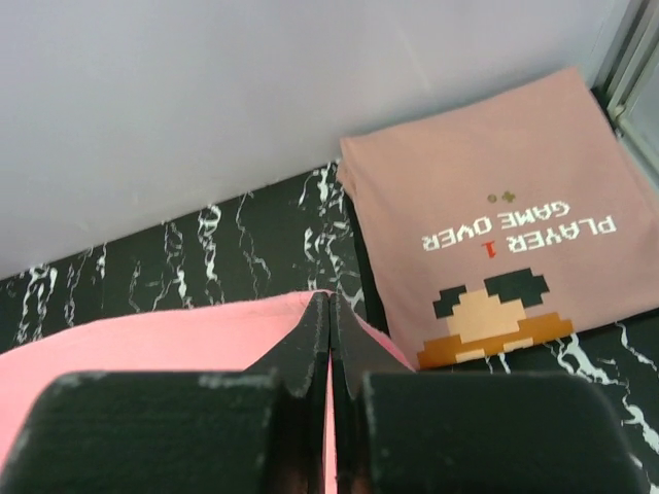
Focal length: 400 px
Prompt: Estimate the camera's range to the spot at (385, 258).
Response: 335mm

Prompt: Could you work out the distance between the spot at (176, 273) and the spot at (385, 258)?
Response: 220mm

Prompt: What's the camera's distance to the spot at (516, 244)?
Response: 304mm

Prompt: farther from camera: the spot at (193, 330) or the spot at (176, 273)?
Response: The spot at (176, 273)

Prompt: Can you tell me whether the spot at (162, 301) or the spot at (566, 197) is closer to the camera?
Response: The spot at (566, 197)

Prompt: Would you say the spot at (578, 334) lies more than 170mm from where the camera is?
Response: Yes

Prompt: From the spot at (566, 197), how far is the spot at (193, 330)?
Response: 319mm

Prompt: Find the distance between the spot at (162, 301) and the spot at (516, 244).
Response: 331mm

